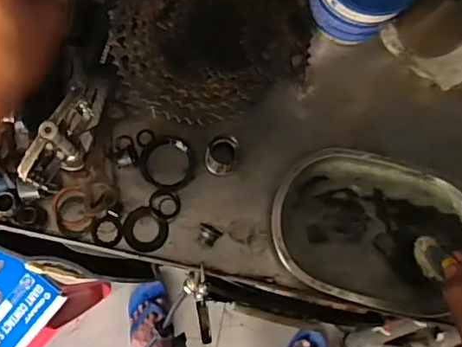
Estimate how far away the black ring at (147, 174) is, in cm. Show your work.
Edge pixels: (137, 164), (196, 164)
Physical size ≈ 6.5 cm
Size in pixels = 196 - 137 = 59 px
Focal length ≈ 540 px
Distance from the camera = focal length * physical size / size in pixels = 540 * 6.5 / 59 = 59.5 cm
